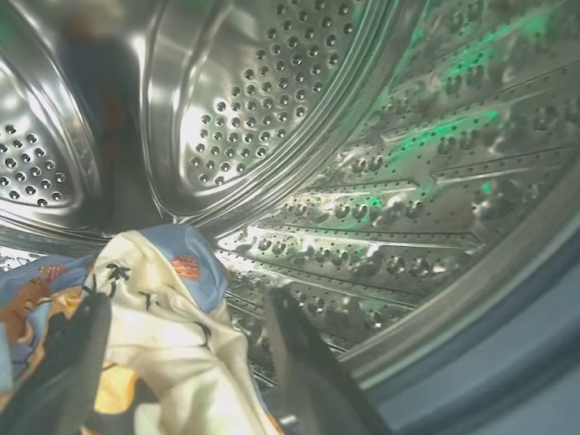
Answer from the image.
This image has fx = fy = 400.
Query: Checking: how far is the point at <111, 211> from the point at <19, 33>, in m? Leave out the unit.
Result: 0.177
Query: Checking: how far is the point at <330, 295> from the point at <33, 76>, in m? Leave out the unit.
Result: 0.301
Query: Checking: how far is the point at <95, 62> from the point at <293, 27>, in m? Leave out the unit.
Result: 0.173
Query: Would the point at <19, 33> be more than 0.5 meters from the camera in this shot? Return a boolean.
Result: False
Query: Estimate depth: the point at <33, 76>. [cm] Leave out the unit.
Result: 29.5
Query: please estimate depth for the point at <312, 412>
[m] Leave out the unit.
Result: 0.073
